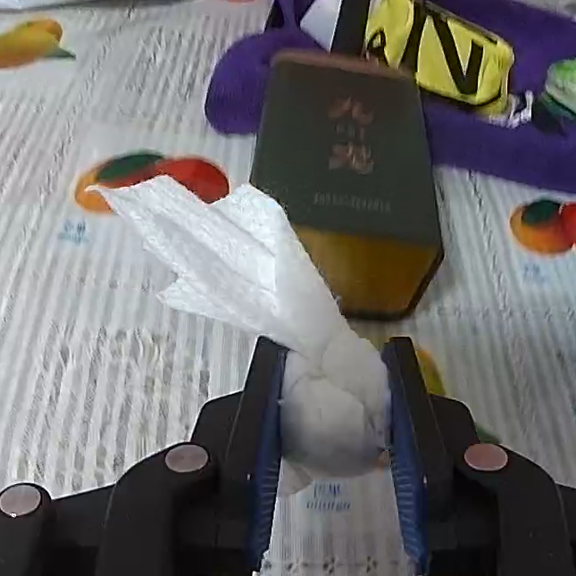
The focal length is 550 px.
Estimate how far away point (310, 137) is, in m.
0.236
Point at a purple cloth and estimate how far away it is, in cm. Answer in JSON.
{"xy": [505, 154], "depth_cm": 32.6}
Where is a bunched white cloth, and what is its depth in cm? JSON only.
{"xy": [252, 255], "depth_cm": 13.1}
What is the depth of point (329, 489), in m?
0.196
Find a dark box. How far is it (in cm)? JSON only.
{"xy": [341, 166], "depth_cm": 22.7}
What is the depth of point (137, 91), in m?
0.331
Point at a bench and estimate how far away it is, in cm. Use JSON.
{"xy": [2, 452], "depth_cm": 17.5}
